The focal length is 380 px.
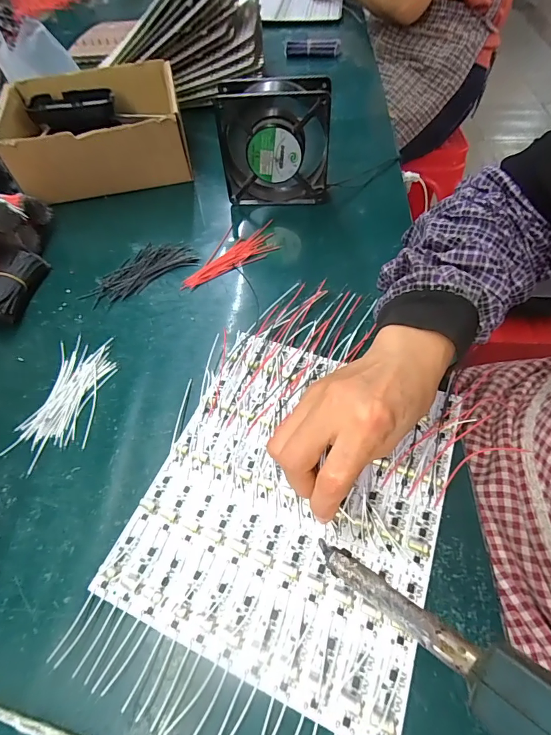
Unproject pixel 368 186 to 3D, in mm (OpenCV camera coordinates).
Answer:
(116, -227, 486)

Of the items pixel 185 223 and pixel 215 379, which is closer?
pixel 215 379

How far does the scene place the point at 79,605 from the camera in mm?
236

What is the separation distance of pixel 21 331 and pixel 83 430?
151 mm

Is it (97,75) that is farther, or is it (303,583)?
(97,75)

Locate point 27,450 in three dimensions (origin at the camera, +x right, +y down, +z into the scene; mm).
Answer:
(-201, 67, 304)

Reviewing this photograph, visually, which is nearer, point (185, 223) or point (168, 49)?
point (185, 223)

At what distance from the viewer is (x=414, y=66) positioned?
2.826ft

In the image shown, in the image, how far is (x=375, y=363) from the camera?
253 millimetres

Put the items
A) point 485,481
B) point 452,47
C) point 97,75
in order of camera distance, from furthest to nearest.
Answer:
1. point 452,47
2. point 97,75
3. point 485,481

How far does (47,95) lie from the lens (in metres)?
0.543

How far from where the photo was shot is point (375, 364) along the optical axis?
25.3 centimetres

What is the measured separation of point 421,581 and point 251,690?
117mm

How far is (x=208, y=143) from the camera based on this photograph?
2.243ft

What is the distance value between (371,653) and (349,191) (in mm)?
462

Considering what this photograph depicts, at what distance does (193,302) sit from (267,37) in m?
0.823

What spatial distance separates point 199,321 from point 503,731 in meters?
0.339

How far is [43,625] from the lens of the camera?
231 millimetres

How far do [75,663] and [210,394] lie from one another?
19.2 centimetres

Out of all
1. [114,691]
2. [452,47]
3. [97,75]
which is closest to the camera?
[114,691]

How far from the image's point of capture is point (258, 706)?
0.203 meters

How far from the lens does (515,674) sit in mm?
133

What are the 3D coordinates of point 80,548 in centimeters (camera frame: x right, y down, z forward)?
(-13.5, 12.5, 25.8)
